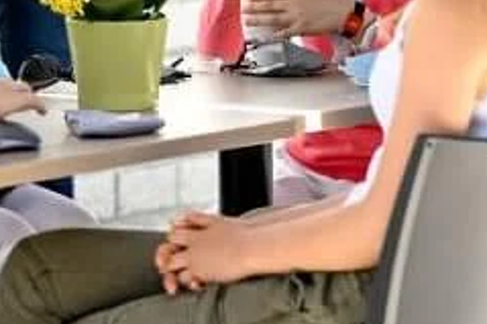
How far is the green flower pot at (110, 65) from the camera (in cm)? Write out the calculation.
Endpoints: (68, 37), (166, 37)
Actual span ≈ 11.5 cm
Span in pixels = 166 − 68 = 98 px
Focal length ≈ 3770 px
Depth = focal length × actual span / span in pixels = 3770 × 11.5 / 98 = 442.4 cm
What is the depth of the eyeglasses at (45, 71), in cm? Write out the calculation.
Endpoints: (17, 78), (70, 66)
Actual span ≈ 6.9 cm
Span in pixels = √((70 − 17)² + (78 − 66)²) = 54 px
Depth = focal length × actual span / span in pixels = 3770 × 6.9 / 54 = 481.7 cm
